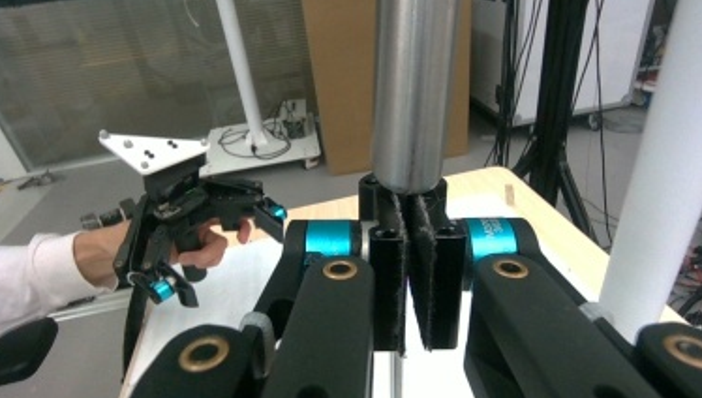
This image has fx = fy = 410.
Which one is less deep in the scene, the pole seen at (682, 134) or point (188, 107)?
the pole seen at (682, 134)
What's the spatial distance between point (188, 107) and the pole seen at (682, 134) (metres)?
2.829 metres
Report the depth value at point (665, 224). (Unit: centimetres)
11.0 centimetres
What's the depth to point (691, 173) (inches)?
4.0 inches
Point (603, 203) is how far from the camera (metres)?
1.701 metres
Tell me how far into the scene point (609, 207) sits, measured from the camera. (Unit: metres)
1.680 metres
